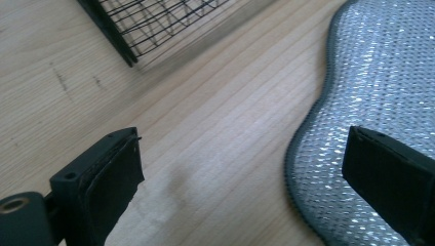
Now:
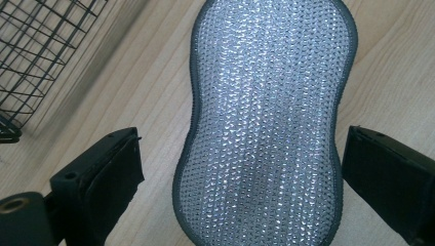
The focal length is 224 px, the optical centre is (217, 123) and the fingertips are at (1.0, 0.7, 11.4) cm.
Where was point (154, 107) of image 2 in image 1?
[275, 74]
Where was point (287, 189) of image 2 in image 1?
out of view
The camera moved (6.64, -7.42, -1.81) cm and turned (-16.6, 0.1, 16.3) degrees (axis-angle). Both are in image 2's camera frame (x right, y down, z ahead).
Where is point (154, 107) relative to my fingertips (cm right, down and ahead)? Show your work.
Match in image 1: (275, 74)
Lens distortion: small
With the camera's turn undone = (275, 74) rotated by (16.6, -0.1, -16.3) degrees = (254, -17)
Parallax in y = -17 − 107 = -124 px
Pixels from centre = -17 − 123 = -140 px
Depth = (focal length × move down − pixels from centre × move ahead) ÷ parallax = (224 × (-7.42) − (-140) × (-1.81)) ÷ (-124) = (-1662.08 − 253.4) ÷ (-124) = -1915.48 ÷ (-124) = 15.4 cm
Right of the camera = (x − centre x) × depth ÷ focal length = (154 − 217) × 15.4 ÷ 224 = -4.3 cm
Down from the camera = (y − centre y) × depth ÷ focal length = (107 − 123) × 15.4 ÷ 224 = -1.1 cm
Offset = (right, down, depth) − fingertips = (-4.3, -1.1, 15.4) − (1.0, 0.7, 11.4) = (-5.3, -1.8, 4.0) cm
If I closed now, would that point be between the fingertips? no
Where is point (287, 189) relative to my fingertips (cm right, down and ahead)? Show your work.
Match in image 1: out of view, so can't triangulate
Depth by eye ≈ 12.3 cm
Right of the camera = (x − centre x) × depth ÷ focal length = (287 − 217) × 12.3 ÷ 224 = 3.8 cm
Down from the camera = (y − centre y) × depth ÷ focal length = (189 − 123) × 12.3 ÷ 224 = 3.6 cm
Offset = (right, down, depth) − fingertips = (3.8, 3.6, 12.3) − (1.0, 0.7, 11.4) = (2.8, 2.9, 0.9) cm
If I closed now, would that point be between the fingertips? no
